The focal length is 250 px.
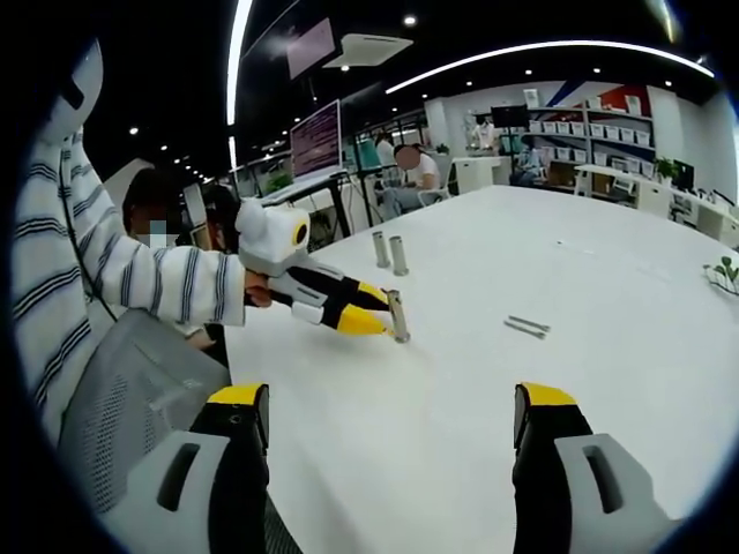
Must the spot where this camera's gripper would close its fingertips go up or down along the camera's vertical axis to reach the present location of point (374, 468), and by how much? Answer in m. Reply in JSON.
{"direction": "down", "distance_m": 0.081}

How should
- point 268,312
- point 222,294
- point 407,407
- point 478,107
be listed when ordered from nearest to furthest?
1. point 407,407
2. point 222,294
3. point 268,312
4. point 478,107

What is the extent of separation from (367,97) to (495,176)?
2.477 metres

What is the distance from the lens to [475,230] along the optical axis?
1.735 ft

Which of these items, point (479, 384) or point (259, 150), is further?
point (259, 150)

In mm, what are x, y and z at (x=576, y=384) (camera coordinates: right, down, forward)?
(179, 97, 155)

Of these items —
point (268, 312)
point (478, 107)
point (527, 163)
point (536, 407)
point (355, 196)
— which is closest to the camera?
point (536, 407)

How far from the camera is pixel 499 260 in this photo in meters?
0.387

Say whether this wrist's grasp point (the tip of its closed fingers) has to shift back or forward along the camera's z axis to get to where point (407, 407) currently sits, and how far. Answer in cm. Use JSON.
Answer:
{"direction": "forward", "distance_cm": 6.6}

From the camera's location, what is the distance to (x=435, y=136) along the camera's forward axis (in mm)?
5078

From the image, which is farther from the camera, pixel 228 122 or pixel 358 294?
pixel 228 122

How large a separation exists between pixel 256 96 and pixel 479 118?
15.100ft

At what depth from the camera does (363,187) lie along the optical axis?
1933 mm

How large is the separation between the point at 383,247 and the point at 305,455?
1.151 ft

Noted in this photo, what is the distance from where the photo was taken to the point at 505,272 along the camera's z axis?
349 mm

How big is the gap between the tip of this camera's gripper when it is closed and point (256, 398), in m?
0.078

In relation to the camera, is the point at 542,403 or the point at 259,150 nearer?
the point at 542,403

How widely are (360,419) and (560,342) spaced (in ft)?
0.716

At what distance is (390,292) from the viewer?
0.244m

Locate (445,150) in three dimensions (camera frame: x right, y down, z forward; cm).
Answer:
(107.0, -220.7, 366.6)

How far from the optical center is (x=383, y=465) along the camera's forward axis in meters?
0.146

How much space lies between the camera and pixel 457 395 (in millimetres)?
191

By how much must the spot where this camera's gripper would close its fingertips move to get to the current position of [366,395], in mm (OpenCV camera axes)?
(-19, 48, 87)

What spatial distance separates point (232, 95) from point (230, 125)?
0.941m

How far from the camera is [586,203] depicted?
0.610m

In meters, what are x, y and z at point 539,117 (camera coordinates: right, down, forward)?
(3.158, -3.267, 3.311)
